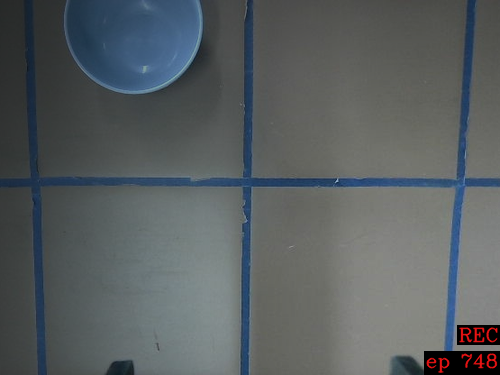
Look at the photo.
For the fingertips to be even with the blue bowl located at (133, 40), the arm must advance 320 mm.
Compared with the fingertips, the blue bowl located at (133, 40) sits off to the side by 116 mm to the left.
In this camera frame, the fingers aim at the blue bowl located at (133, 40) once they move up.
